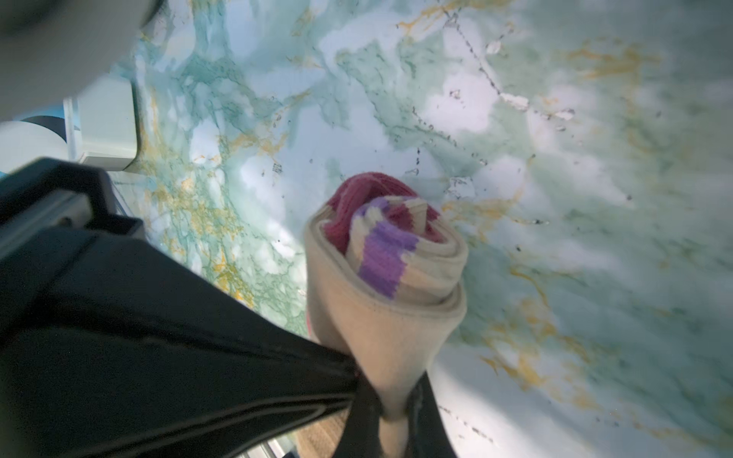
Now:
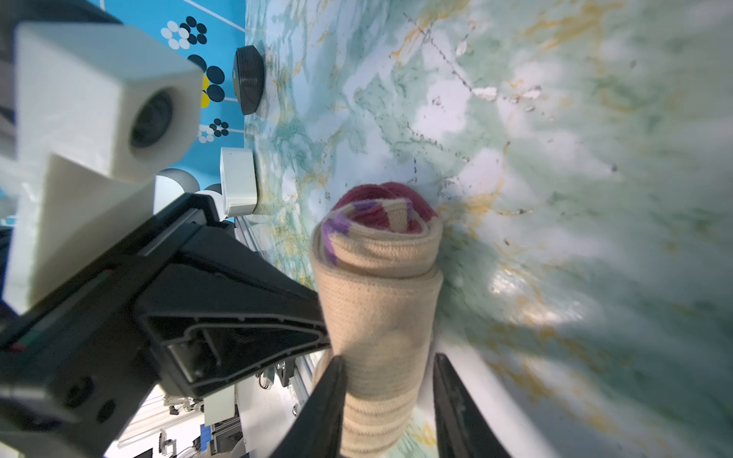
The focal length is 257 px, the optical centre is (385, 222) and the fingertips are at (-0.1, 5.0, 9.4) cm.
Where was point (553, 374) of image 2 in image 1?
[548, 365]
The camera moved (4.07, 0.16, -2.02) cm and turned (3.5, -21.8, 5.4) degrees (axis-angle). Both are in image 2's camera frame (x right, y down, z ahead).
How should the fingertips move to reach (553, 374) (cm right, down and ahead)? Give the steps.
Match in image 1: (548, 365)
Lens distortion: small
Without the rotation = (548, 365) rotated by (-3.5, 21.8, -5.4) degrees = (782, 431)
Disparity in x = 782 - 553 = 229 px
Pixels from centre = 782 - 385 = 397 px
Depth = (focal length × move right - pixels from centre × move ahead) / disparity = (257 × 4.07 - 397 × (-2.02)) / 229 = (1045.99 - (-801.94)) / 229 = 1847.93 / 229 = 8.1 cm
Right of the camera ≈ 5.3 cm
Down from the camera ≈ 4.5 cm
Offset = (right, down, depth) - fingertips = (5.3, 4.5, 8.1) - (-0.1, 5.0, 9.4) = (5.4, -0.5, -1.3) cm
Between the fingers? no
